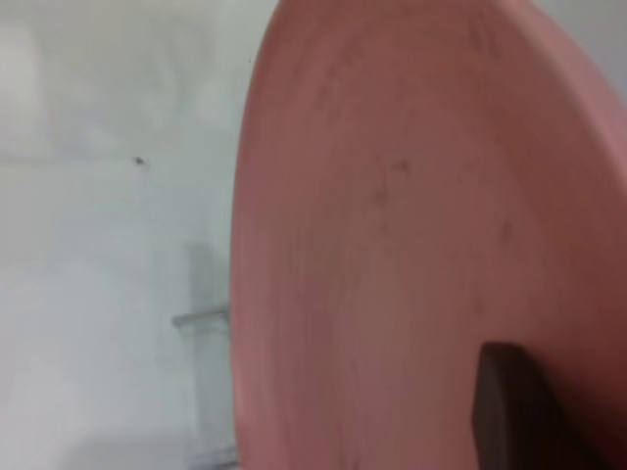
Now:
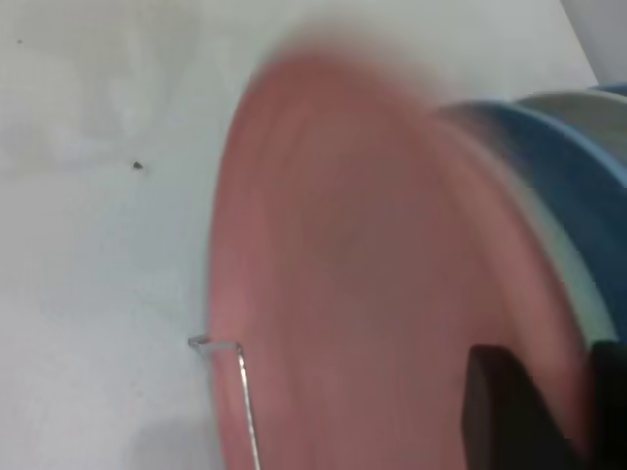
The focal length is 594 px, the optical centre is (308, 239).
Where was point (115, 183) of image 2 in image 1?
[117, 174]
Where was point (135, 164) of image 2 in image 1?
[136, 159]
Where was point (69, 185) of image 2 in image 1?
[77, 172]
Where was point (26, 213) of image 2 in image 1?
[39, 193]
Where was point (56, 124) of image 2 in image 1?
[70, 118]
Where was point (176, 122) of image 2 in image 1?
[175, 126]
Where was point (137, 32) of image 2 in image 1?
[146, 45]
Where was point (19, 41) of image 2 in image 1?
[42, 43]
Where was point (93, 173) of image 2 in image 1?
[99, 163]
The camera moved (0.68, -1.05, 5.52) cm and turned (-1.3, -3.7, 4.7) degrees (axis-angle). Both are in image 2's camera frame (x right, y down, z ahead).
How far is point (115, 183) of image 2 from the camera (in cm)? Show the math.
Same point in image 1: (117, 174)
Lens distortion: small
With the camera's turn undone = (117, 174) rotated by (1.3, 3.7, -4.7) degrees = (153, 176)
Disparity in x = 153 - 115 = 38 px
Pixels from centre = 153 - 308 = -155 px
Depth = (focal length · move right - pixels from centre · move ahead) / disparity = (594 · 0.68 - (-155) · 5.52) / 38 = (403.92 - (-855.6)) / 38 = 1259.52 / 38 = 33.1 cm
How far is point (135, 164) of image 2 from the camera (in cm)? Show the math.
Same point in image 1: (136, 159)
Lens distortion: small
With the camera's turn undone = (136, 159) rotated by (1.3, 3.7, -4.7) degrees = (170, 159)
Disparity in x = 170 - 135 = 35 px
Pixels from centre = 170 - 308 = -138 px
Depth = (focal length · move right - pixels from centre · move ahead) / disparity = (594 · 0.68 - (-138) · 5.52) / 35 = (403.92 - (-761.76)) / 35 = 1165.68 / 35 = 33.3 cm
